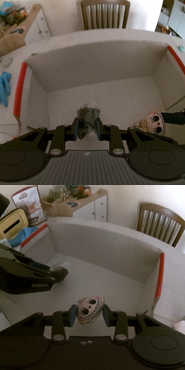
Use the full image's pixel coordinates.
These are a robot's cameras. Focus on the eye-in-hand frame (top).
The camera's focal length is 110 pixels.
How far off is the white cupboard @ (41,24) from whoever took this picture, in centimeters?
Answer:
59.0
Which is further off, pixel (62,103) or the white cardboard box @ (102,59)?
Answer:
pixel (62,103)
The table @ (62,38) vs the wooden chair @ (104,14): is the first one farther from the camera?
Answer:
nope
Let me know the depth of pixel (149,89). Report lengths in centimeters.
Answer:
23.0
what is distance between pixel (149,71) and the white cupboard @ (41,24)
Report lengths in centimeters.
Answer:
76.4
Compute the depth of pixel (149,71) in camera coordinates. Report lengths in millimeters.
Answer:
229
